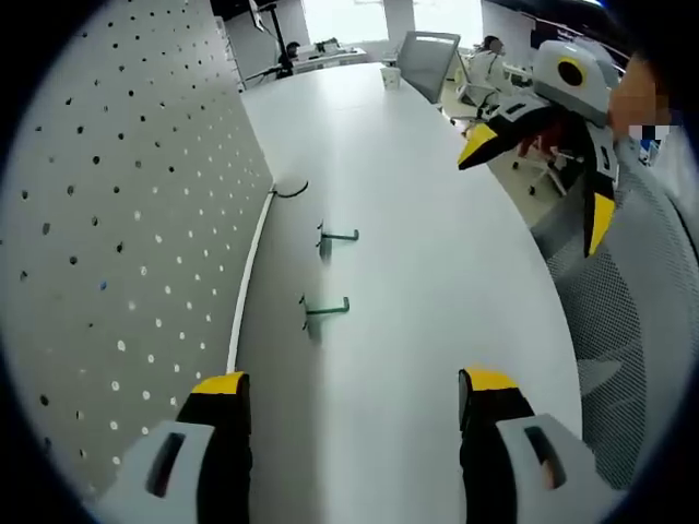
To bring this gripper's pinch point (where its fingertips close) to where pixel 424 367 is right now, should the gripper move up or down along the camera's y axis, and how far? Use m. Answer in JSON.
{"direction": "down", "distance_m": 0.034}

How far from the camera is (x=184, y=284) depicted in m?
0.146

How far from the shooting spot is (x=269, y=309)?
225 millimetres

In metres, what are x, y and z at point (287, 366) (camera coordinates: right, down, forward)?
(-0.059, 0.090, 0.190)

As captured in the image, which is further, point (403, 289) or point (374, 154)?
point (374, 154)

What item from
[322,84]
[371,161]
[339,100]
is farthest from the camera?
[322,84]

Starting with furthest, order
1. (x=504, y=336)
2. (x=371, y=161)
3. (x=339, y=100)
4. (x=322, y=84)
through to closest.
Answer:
(x=322, y=84) > (x=339, y=100) > (x=371, y=161) > (x=504, y=336)

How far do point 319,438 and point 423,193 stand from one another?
0.989 feet

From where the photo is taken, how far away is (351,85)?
2.280 ft

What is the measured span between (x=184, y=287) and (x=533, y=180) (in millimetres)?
2163

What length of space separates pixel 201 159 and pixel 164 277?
0.113m

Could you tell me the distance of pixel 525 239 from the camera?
0.228m

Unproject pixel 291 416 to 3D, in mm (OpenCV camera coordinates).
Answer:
(-53, 129, 165)

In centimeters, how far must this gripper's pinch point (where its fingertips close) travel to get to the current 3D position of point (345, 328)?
8.1

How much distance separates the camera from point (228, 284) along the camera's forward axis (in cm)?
21.0

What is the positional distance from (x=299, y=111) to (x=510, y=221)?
628 mm

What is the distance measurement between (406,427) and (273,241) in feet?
0.815

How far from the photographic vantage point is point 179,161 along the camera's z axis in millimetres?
135

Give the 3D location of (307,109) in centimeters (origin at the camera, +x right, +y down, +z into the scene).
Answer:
(-13.4, -46.7, 56.3)

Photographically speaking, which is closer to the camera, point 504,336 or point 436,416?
point 436,416

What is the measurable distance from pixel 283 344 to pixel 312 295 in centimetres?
5.7

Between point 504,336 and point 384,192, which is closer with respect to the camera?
point 504,336

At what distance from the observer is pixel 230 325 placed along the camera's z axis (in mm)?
204

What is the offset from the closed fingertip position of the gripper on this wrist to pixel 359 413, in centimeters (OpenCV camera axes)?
(0.8, 6.9, 3.7)

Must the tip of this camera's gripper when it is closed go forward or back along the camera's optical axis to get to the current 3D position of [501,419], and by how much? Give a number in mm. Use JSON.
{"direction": "back", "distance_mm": 73}

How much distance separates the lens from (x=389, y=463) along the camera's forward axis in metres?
0.133

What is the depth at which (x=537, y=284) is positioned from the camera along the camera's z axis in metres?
0.195
